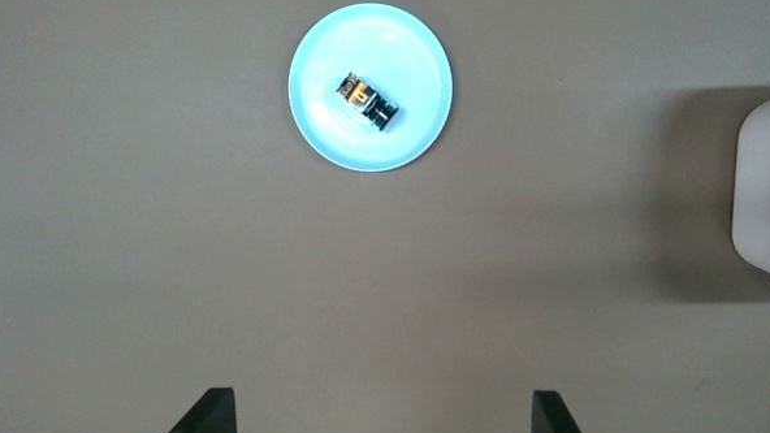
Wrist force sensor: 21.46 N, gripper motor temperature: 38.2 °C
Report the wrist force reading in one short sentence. The wrist force sensor reads 21.46 N.
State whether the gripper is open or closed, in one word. Open
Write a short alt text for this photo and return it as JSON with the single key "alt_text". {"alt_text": "Overhead view of a small black and orange component on a light blue plate, with gripper fingertips at the bottom edge and a white object at the right."}
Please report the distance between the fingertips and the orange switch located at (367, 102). Estimated at 43.5 centimetres.
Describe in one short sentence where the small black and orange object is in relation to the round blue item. The small black and orange object is on the round blue plate.
